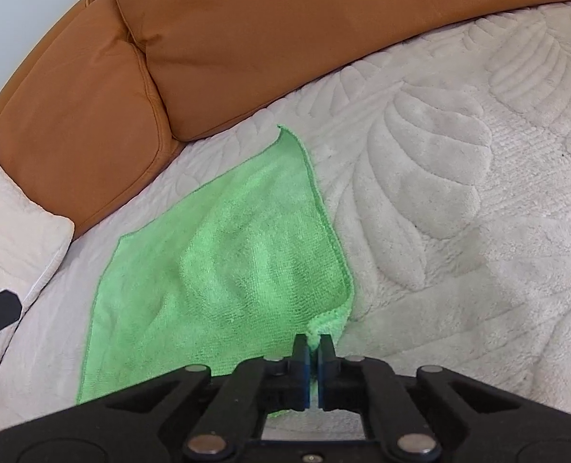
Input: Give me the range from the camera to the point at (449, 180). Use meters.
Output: Roughly 0.183 meters
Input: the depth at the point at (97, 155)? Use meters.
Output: Roughly 0.472 meters
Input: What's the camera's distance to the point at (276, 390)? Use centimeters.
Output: Roughly 9.4 centimeters
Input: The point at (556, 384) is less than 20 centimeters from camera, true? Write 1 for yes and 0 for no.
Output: 1
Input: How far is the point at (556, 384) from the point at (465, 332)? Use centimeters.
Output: Roughly 4.5 centimeters
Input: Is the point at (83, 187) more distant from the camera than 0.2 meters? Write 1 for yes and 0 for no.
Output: 1
